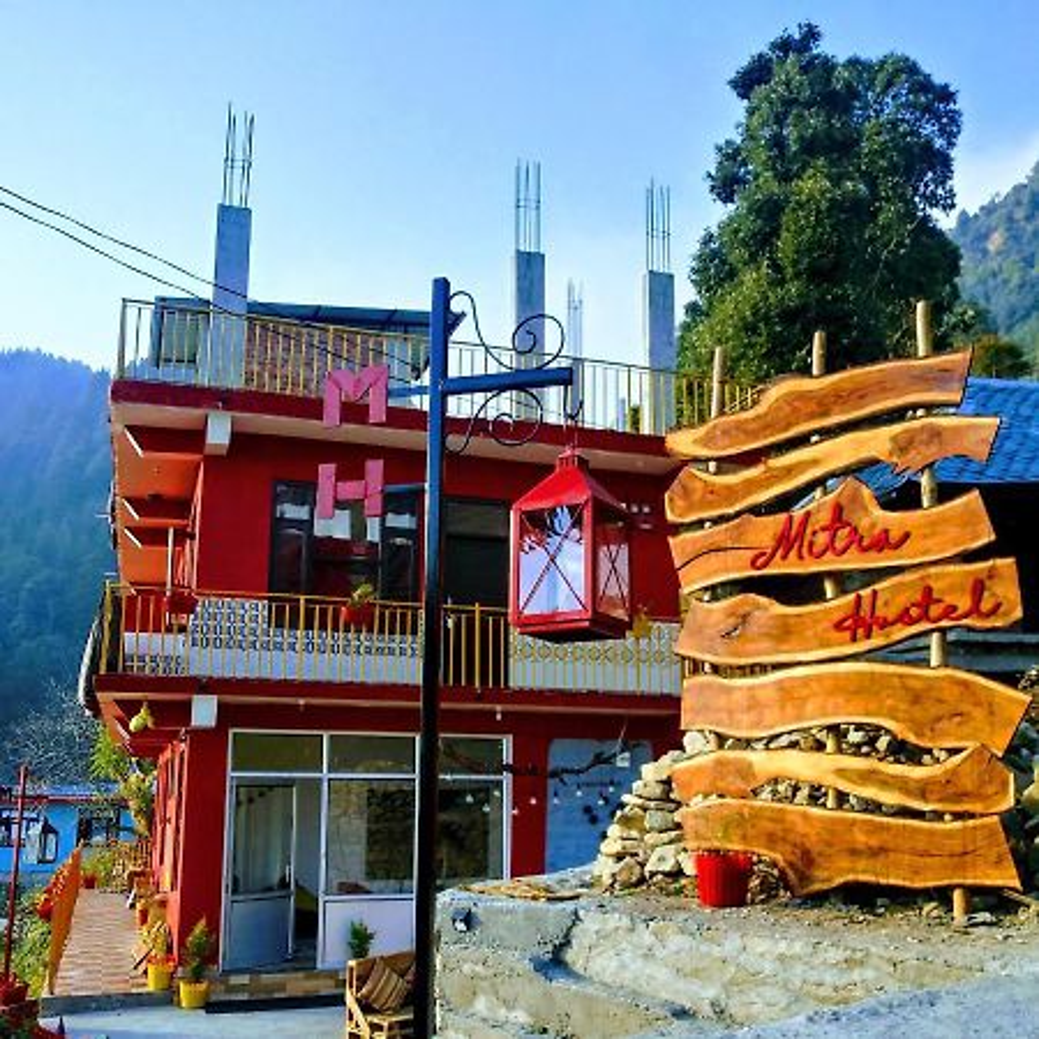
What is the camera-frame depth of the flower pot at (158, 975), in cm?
1387.5
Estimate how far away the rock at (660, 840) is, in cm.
890.6
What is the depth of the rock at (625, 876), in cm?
876.6
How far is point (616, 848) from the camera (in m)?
9.055
